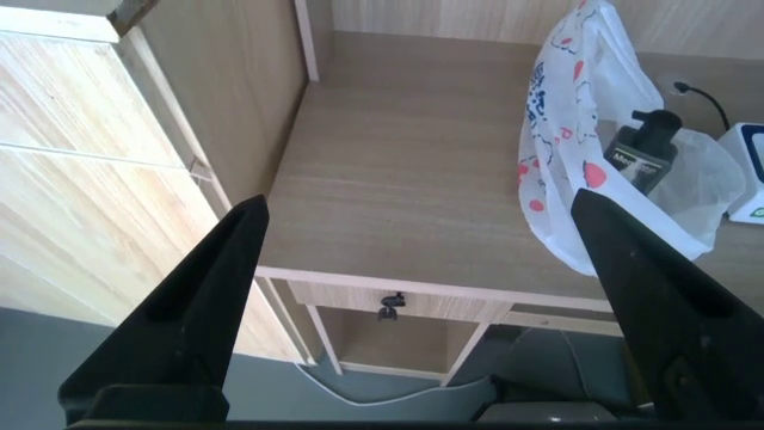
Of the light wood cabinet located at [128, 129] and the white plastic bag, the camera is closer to the light wood cabinet.
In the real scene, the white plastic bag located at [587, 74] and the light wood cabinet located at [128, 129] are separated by 452 mm, point to point.
